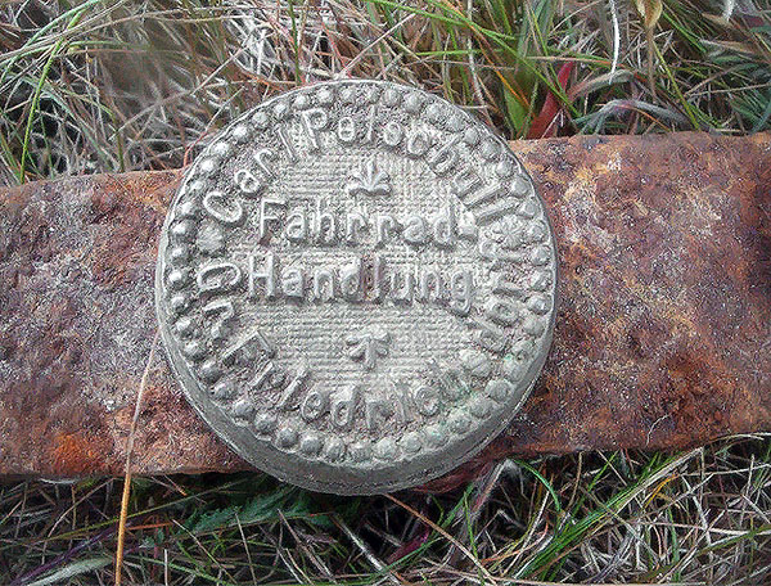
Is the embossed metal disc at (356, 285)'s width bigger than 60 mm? no
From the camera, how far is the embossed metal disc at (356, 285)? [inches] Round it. 5 in
